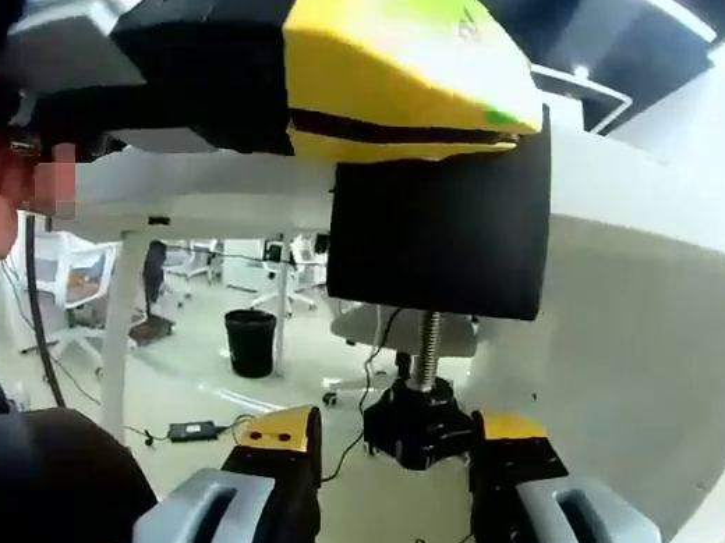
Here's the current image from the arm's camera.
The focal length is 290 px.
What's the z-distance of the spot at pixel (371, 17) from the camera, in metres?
~0.022 meters
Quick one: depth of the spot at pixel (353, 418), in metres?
~1.016 meters
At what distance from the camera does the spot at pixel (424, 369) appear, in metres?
~0.087 meters
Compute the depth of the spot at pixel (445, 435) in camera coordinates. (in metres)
~0.079 meters
